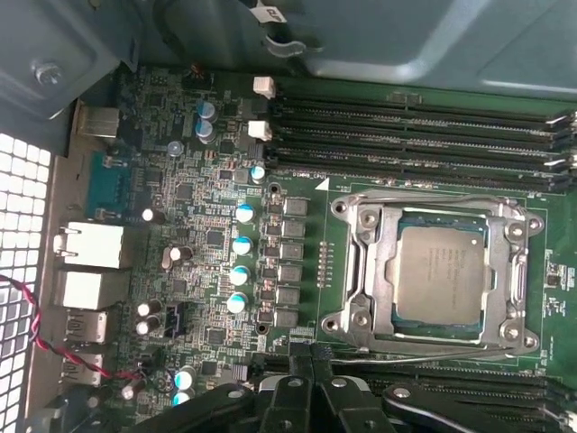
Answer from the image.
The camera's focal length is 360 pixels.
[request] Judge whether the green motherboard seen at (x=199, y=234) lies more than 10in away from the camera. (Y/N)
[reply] N
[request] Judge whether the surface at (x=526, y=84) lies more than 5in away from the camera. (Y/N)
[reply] Y
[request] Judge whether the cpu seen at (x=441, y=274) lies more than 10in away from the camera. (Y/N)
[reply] N
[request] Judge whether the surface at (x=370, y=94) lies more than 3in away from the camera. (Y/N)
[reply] Y
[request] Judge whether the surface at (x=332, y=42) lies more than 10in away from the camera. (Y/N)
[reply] N
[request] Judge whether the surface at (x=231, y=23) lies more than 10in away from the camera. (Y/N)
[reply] N
